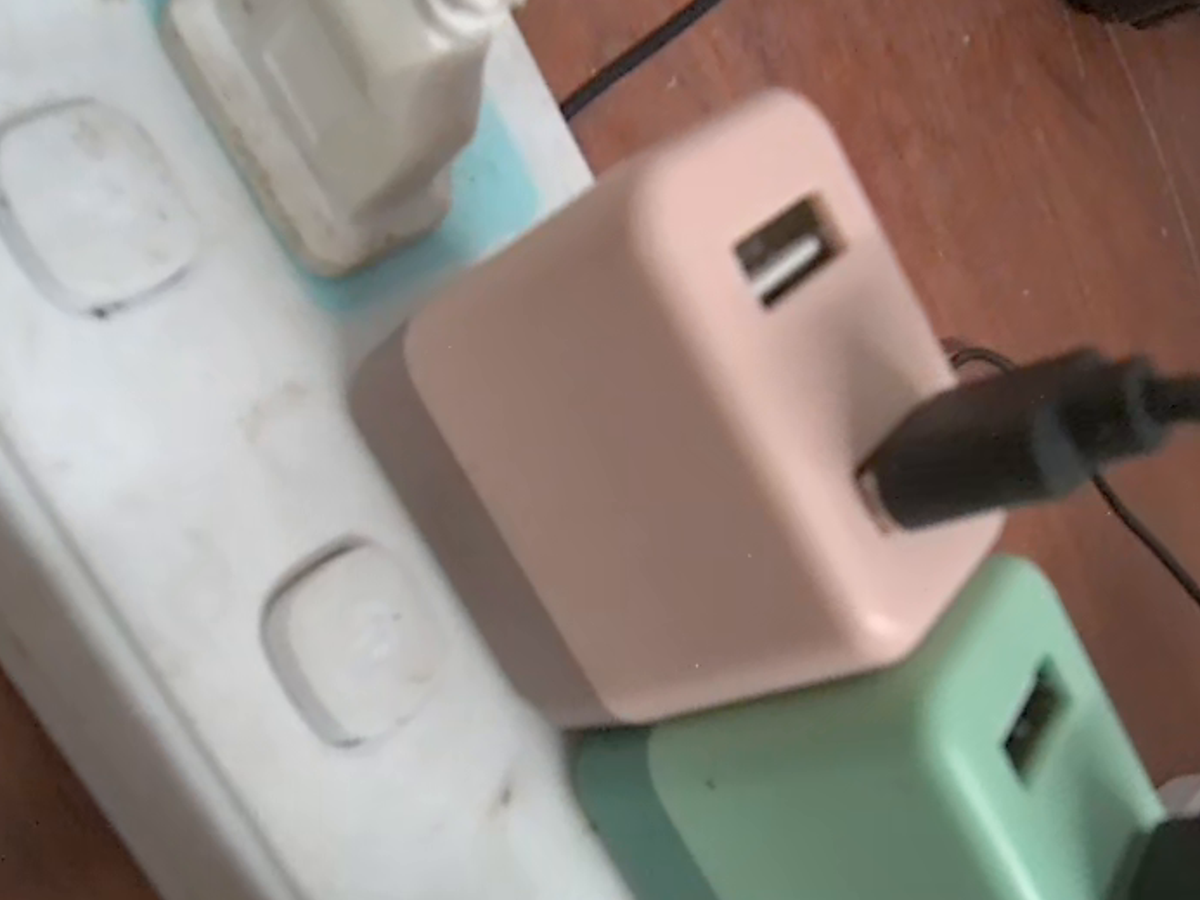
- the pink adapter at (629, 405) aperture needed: 0.05 m.
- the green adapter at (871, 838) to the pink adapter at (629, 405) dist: 0.04 m.
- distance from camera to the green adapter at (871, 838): 0.09 m.
